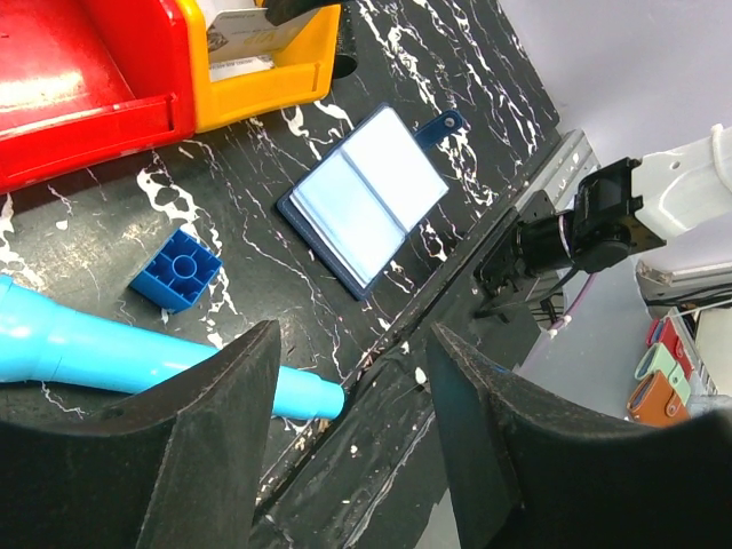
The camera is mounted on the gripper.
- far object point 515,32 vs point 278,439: Point 515,32.
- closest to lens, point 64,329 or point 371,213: Point 64,329.
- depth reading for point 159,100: 252 mm.
